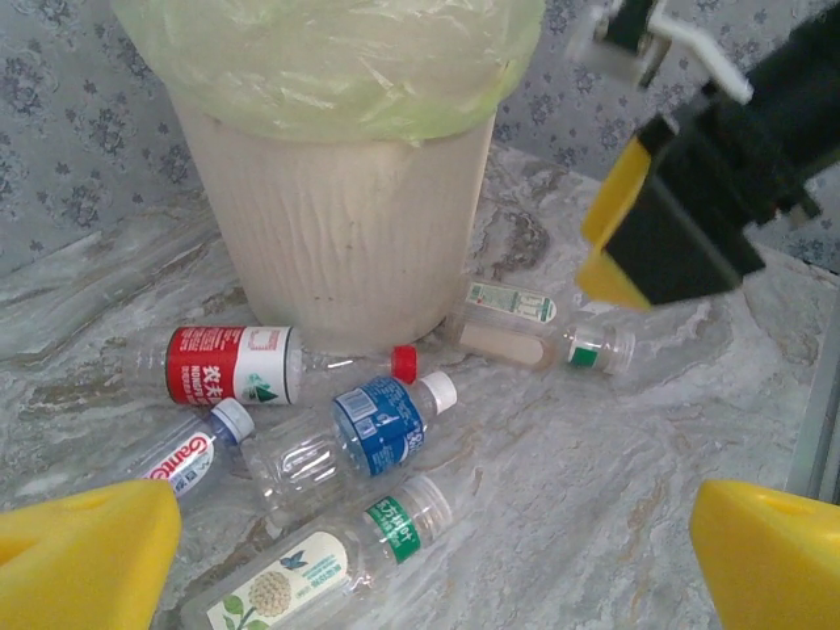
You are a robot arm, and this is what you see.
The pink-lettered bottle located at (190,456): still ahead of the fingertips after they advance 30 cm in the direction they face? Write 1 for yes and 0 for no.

0

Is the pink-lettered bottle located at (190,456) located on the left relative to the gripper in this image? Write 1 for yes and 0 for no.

1

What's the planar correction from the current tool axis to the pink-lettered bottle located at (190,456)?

left by 16.2 cm / down by 16.2 cm

